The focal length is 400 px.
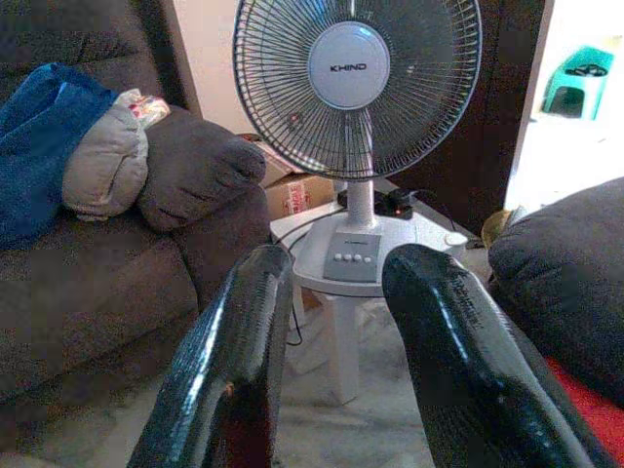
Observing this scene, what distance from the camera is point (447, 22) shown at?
1.675 ft

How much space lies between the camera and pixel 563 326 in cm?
42.6

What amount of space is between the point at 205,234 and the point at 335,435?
51.9 centimetres

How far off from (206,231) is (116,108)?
33.1cm

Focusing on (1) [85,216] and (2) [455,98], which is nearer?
(2) [455,98]

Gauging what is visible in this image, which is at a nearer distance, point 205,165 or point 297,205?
point 205,165

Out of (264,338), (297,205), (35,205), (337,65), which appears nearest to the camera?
(264,338)

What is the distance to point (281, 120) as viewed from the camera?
593mm

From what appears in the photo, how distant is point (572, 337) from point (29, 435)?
3.317 feet

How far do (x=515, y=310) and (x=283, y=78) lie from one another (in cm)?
44.0

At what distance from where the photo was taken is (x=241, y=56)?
558 millimetres

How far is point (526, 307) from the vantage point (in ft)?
1.538

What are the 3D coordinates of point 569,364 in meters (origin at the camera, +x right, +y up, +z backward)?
(0.284, -0.146, -0.434)

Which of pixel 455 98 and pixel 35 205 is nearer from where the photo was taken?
pixel 455 98

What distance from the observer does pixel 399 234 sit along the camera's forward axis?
0.817 m

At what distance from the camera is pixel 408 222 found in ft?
2.825

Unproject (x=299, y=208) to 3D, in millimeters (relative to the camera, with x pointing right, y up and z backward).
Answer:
(-36, 65, -1047)

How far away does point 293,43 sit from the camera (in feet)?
1.808

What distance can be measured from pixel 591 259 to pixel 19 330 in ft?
2.913

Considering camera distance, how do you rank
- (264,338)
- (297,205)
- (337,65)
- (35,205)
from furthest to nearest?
(297,205), (35,205), (337,65), (264,338)

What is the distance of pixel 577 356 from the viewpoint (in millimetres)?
421

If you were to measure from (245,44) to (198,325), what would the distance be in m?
0.562

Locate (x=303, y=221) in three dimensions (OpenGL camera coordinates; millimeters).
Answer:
(-24, 26, -959)
